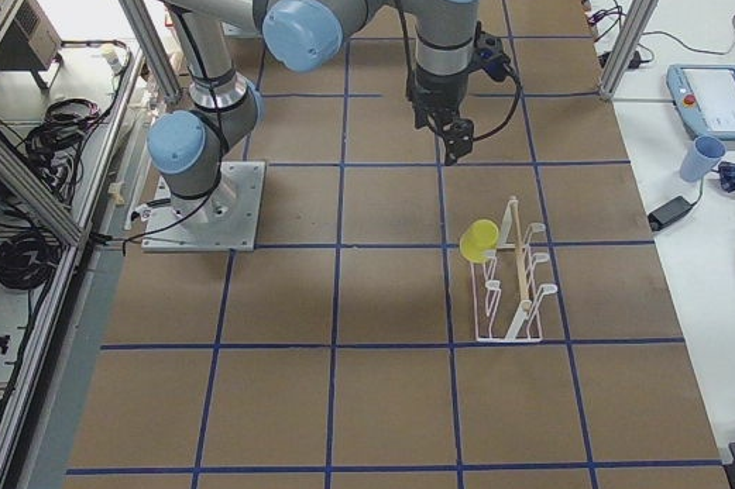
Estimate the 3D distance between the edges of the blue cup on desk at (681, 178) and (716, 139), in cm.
12.1
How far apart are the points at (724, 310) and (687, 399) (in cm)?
30.1
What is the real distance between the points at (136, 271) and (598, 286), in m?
1.012
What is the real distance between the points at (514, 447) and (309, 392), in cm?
39.9
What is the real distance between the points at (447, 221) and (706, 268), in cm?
62.3
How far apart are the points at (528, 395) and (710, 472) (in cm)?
33.8
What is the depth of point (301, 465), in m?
0.949
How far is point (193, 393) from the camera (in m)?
1.014
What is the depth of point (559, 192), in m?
1.254
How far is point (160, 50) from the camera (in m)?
1.287
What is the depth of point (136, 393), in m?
1.016
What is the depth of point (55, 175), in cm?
208.7
